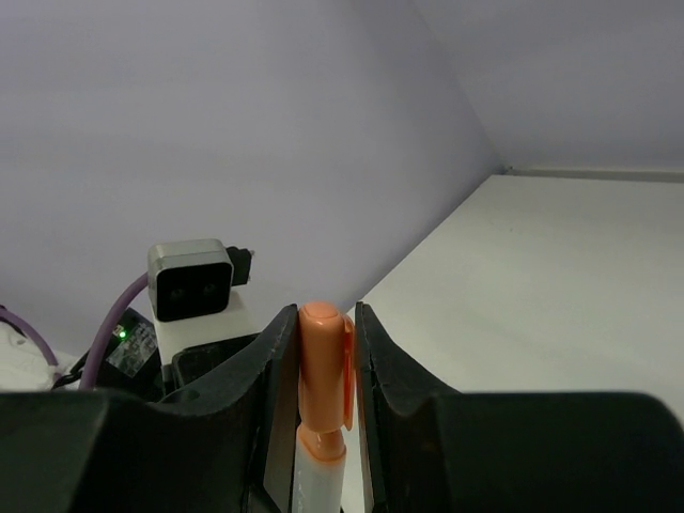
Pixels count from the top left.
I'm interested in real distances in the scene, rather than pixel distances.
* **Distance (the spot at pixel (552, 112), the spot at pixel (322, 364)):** 28.0 inches
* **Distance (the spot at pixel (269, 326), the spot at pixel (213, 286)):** 5.4 inches
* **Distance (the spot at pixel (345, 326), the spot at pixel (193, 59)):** 26.5 inches
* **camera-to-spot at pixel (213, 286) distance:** 9.7 inches
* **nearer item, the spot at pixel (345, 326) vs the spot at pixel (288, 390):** The spot at pixel (288, 390)
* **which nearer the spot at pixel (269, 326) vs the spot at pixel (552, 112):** The spot at pixel (269, 326)
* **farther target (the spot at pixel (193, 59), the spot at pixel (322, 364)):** The spot at pixel (193, 59)
